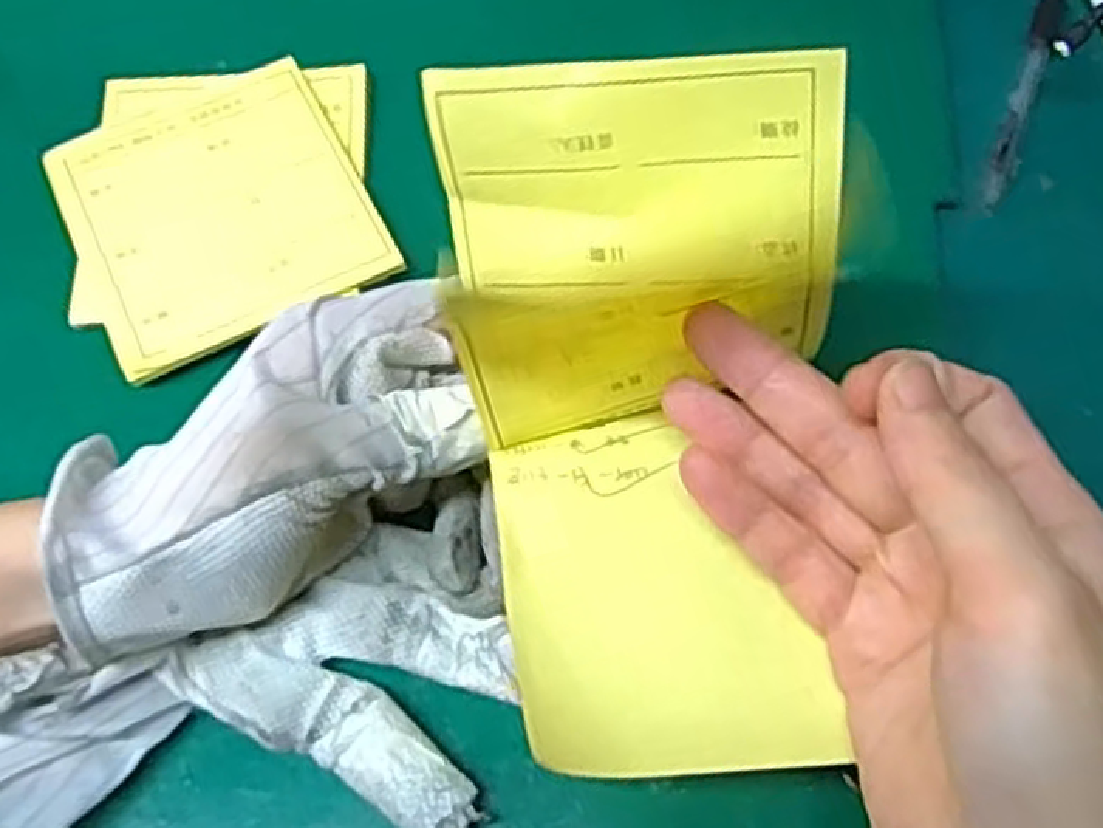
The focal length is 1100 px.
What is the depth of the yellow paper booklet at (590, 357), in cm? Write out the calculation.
Opposite edges: (633, 60), (666, 778)
True size ≈ 17.5 cm
Size in pixels = √((666 − 633)² + (778 − 60)²) = 719 px
Distance from the camera = focal length × true size / size in pixels = 1100 × 17.5 / 719 = 26.8 cm
